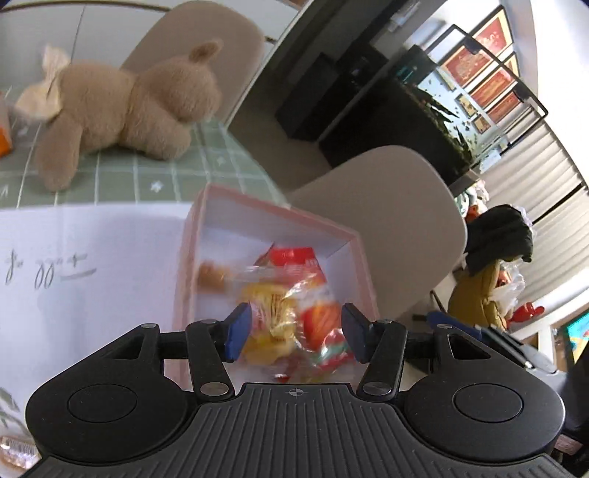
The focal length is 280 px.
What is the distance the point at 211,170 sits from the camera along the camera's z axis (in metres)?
0.349

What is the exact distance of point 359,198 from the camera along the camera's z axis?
69.7 cm

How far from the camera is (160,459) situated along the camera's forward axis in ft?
0.116

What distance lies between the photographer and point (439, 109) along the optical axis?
161.7 cm

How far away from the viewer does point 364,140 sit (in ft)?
6.488

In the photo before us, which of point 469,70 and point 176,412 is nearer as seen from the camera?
point 176,412

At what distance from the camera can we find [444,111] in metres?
1.612

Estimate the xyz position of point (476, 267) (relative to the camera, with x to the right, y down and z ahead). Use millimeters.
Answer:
(1100, 153, 1407)

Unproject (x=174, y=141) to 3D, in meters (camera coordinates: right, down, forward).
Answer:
(-0.141, -0.119, 0.288)

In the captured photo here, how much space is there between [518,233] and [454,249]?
1036 mm

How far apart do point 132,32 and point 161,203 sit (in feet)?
2.954

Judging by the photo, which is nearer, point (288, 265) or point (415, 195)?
point (288, 265)

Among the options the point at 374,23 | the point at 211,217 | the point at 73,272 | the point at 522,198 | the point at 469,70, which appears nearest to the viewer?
the point at 73,272

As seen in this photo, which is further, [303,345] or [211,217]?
[211,217]

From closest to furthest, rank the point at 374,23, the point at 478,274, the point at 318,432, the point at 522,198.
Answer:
1. the point at 318,432
2. the point at 478,274
3. the point at 374,23
4. the point at 522,198

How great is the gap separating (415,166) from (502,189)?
419.5 cm

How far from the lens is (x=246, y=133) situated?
72.13 inches

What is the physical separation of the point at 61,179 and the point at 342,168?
64.6 centimetres

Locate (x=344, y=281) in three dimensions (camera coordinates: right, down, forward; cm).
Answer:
(6.1, 4.8, 33.1)

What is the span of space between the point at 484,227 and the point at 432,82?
114.5cm

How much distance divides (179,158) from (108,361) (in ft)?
1.046

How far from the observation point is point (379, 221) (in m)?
0.675

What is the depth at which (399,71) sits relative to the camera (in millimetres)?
1611
